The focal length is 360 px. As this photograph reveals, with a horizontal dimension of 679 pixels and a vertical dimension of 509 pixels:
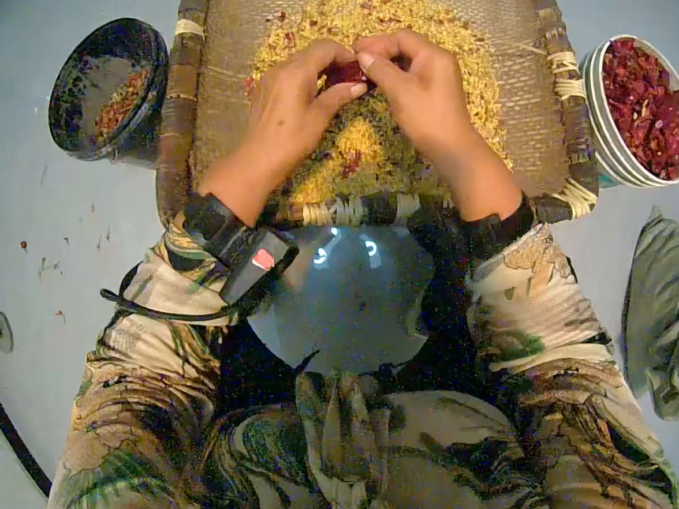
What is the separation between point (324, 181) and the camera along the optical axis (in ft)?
1.545

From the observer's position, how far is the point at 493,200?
251mm

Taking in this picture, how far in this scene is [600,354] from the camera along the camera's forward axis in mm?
225

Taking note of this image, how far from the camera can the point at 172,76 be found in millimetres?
421

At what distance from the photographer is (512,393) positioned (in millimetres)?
239

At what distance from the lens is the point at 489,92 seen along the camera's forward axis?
463 mm

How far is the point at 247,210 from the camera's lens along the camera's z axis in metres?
0.275

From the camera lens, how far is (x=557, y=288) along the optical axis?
249 mm
